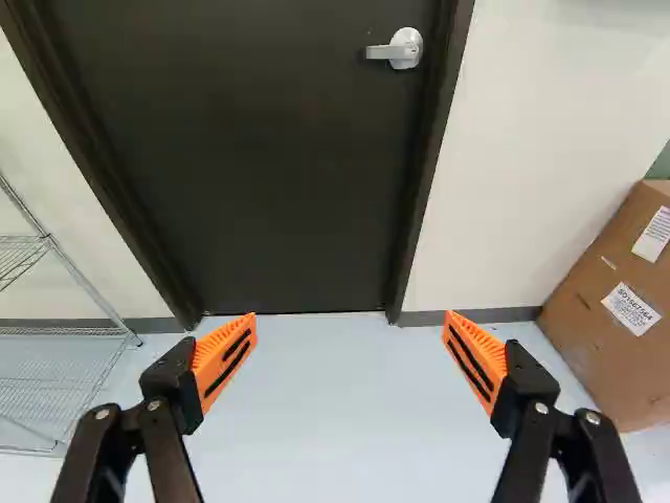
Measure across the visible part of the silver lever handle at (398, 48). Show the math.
True span ≈ 12.6 cm
Edge pixels: (365, 48), (422, 48)
Span in the image = 422 - 365 = 57 px
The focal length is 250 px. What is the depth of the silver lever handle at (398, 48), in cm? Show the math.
Distance from the camera = focal length * true span / span in the image = 250 * 12.6 / 57 = 55.3 cm
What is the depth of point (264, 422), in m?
0.83
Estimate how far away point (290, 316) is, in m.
1.18
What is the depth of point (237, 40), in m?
0.58
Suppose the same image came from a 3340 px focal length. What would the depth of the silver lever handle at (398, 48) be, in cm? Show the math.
Distance from the camera = focal length * true span / span in the image = 3340 * 12.6 / 57 = 738.3 cm
